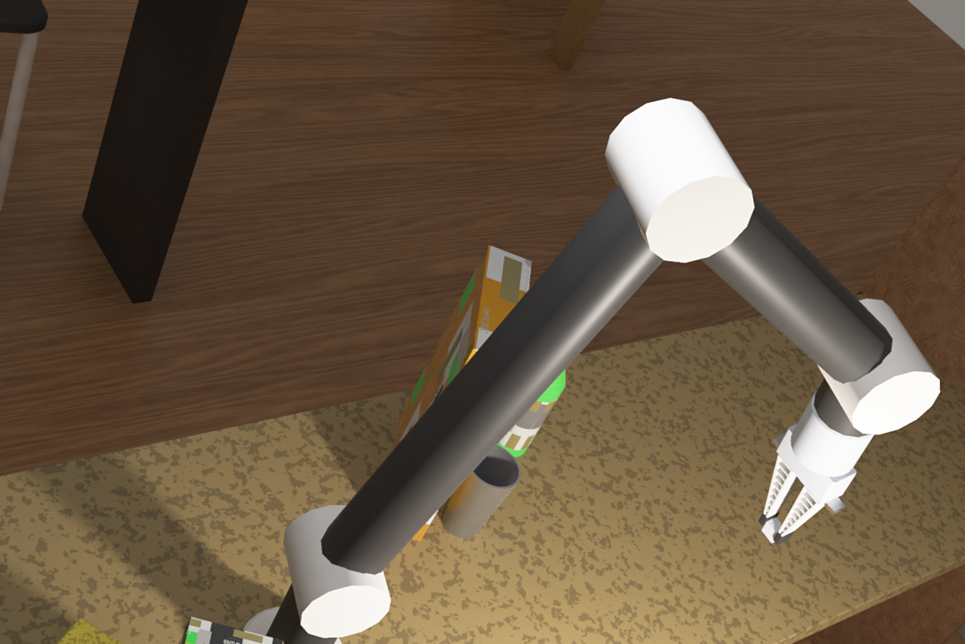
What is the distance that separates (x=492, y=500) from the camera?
1638 mm

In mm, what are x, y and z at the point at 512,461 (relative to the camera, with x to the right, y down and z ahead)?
(36, 171, 1668)

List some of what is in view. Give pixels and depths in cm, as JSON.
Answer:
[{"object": "block", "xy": [771, 529], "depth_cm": 152.7}]

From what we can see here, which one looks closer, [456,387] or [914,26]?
[456,387]

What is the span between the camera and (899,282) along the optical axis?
2461 millimetres

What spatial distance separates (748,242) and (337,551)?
1.622 ft

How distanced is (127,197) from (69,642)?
1413 millimetres

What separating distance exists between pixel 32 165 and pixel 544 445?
1.507 m

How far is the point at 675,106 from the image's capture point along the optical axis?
3.537ft

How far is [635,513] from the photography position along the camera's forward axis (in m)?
1.850

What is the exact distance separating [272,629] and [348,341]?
1.465 metres

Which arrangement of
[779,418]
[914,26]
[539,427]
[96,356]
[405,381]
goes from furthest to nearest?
1. [914,26]
2. [405,381]
3. [96,356]
4. [779,418]
5. [539,427]

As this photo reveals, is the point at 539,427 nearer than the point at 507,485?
No

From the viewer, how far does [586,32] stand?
4004 mm

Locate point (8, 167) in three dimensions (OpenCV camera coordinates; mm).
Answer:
(-921, -301, 2647)

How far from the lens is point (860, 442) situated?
135.2cm

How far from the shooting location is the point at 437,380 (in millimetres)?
1615

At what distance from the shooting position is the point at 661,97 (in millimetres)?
4206
